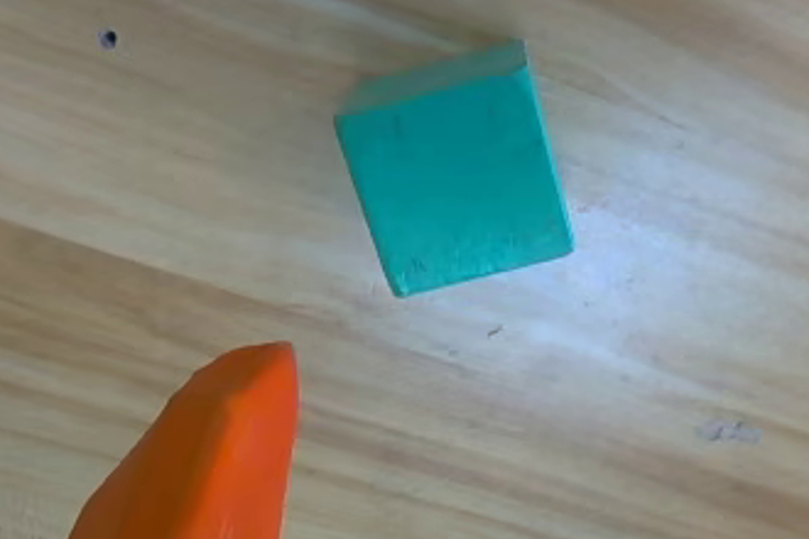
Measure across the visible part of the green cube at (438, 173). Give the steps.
Physical size ≈ 4.0 cm
Opposite edges: (357, 194), (548, 146)
Size in the image = √((548 - 357)² + (194 - 146)²) = 197 px
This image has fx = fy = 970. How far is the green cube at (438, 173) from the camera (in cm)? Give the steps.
Distance from the camera = focal length × physical size / size in the image = 970 × 4.0 / 197 = 19.7 cm
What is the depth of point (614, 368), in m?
0.259
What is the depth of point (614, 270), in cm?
24.8
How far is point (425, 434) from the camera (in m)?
0.265
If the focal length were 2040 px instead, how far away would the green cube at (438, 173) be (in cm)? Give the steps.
Distance from the camera = focal length × physical size / size in the image = 2040 × 4.0 / 197 = 41.4 cm
